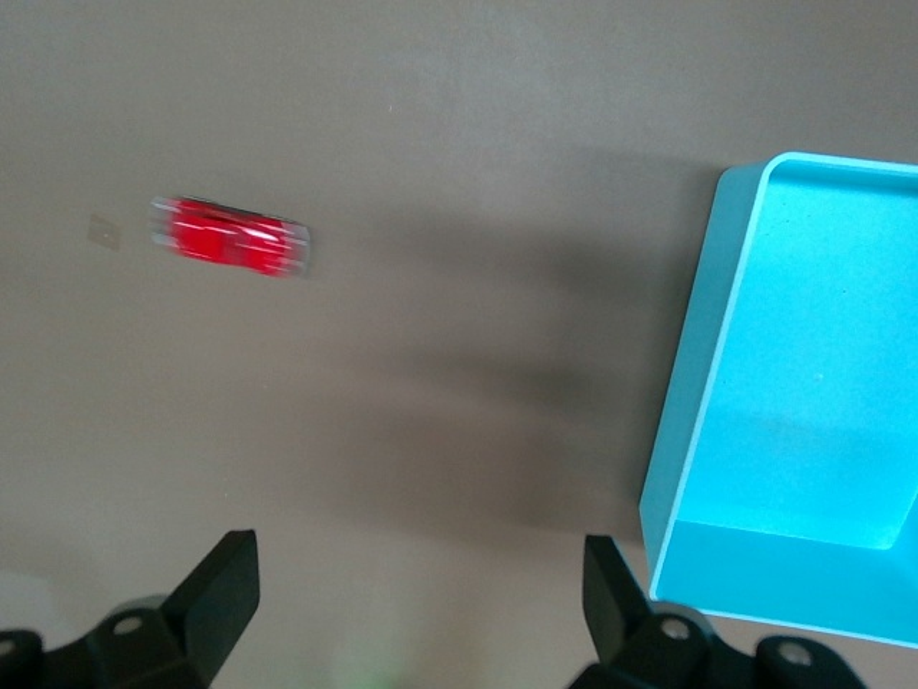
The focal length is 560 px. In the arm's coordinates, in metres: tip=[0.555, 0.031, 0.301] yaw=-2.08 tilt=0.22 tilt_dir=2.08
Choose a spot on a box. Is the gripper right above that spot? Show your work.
Box: at (803, 416)
Spot straight below the gripper: (488, 308)
Error right in the picture: about 0.261 m
Error up in the picture: about -0.089 m
Picture right, in the arm's axes = (cos(yaw), sin(yaw)) = (cos(-2.08), sin(-2.08)) = (-0.487, -0.873)
Picture up, in the arm's axes = (-sin(yaw), cos(yaw)) = (0.873, -0.487)
Move = error right * picture right + error up * picture up = 0.261 * (-0.487, -0.873) + (-0.089) * (0.873, -0.487) = (-0.205, -0.185) m
Goal = tip + move = (0.555, 0.031) + (-0.205, -0.185) = (0.350, -0.154) m
Distance to move = sqrt((-0.205)^2 + (-0.185)^2) = 0.276 m
Lined up (within 0.02 m)? 0.276 >= 0.02, so no
